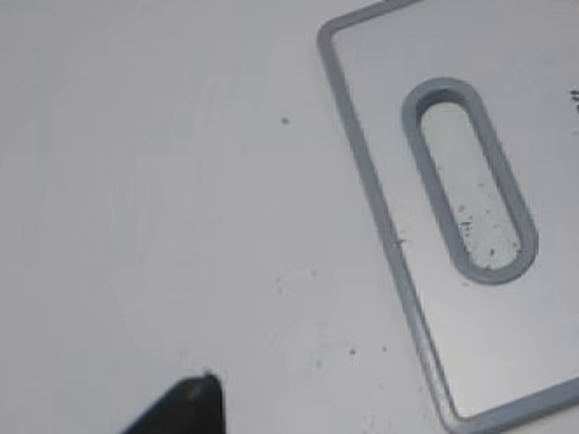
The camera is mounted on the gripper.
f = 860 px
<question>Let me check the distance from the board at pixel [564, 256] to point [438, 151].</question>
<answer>3.2 inches</answer>
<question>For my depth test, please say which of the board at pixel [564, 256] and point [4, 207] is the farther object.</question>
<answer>point [4, 207]</answer>
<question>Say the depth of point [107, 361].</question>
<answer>16.1 inches</answer>
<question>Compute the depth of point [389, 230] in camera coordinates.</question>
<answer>15.6 inches</answer>
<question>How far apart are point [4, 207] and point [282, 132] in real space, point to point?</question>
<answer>5.8 inches</answer>
